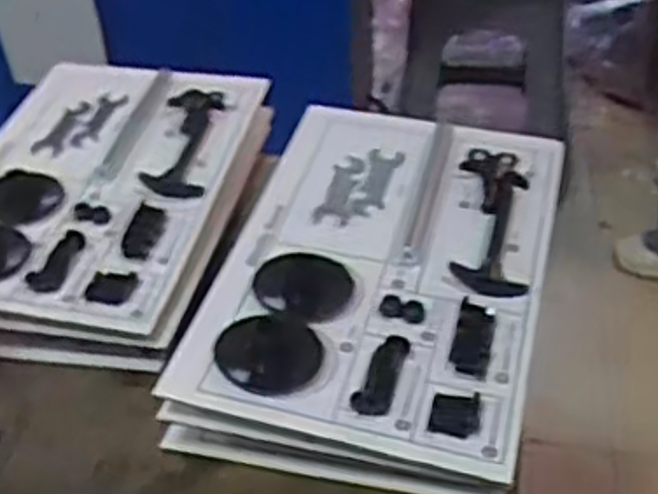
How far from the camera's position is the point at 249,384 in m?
0.619

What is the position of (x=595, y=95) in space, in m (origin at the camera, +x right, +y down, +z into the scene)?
(0.715, -0.405, 2.681)

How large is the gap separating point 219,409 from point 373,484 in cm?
10.9

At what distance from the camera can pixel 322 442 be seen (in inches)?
23.66

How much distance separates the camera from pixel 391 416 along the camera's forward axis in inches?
24.14

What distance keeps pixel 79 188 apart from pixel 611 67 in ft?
7.210

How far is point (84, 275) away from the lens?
2.416ft

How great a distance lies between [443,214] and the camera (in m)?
0.767

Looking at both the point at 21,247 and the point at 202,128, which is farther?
the point at 202,128

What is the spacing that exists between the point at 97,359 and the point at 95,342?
1.6 cm

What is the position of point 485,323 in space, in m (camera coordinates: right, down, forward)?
(0.108, 0.053, 0.678)

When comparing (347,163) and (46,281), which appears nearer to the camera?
(46,281)

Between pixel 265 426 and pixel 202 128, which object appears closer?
pixel 265 426

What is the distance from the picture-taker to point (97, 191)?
83.3 centimetres

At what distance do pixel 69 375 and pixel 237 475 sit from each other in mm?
172

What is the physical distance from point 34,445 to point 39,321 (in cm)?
9.4

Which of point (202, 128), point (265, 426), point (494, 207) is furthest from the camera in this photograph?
point (202, 128)

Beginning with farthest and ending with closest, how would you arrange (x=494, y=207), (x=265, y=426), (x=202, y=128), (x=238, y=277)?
1. (x=202, y=128)
2. (x=494, y=207)
3. (x=238, y=277)
4. (x=265, y=426)

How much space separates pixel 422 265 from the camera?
28.31 inches

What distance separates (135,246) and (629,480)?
3.571ft

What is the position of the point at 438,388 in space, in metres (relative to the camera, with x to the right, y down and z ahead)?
(0.070, 0.091, 0.631)

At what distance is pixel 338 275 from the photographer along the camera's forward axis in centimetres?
70.9

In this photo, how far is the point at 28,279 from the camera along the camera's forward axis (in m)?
0.727
